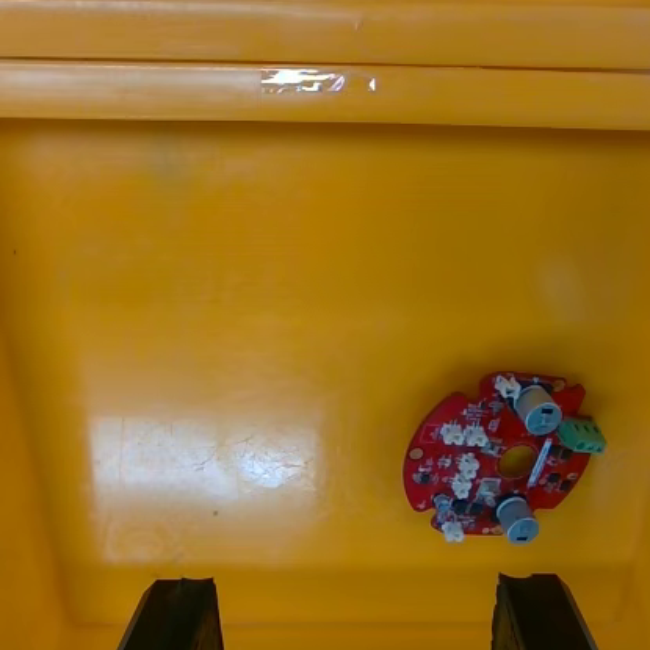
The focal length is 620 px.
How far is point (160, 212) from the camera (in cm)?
24.1
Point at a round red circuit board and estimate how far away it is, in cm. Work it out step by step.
Pixel: (462, 458)
Edges: (408, 452), (586, 452)
Apparent size = 586 − 408 = 178 px
Real size ≈ 8.2 cm
Depth = focal length × real size / apparent size = 620 × 8.2 / 178 = 28.6 cm
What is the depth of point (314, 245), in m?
0.248
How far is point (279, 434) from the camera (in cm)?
28.2
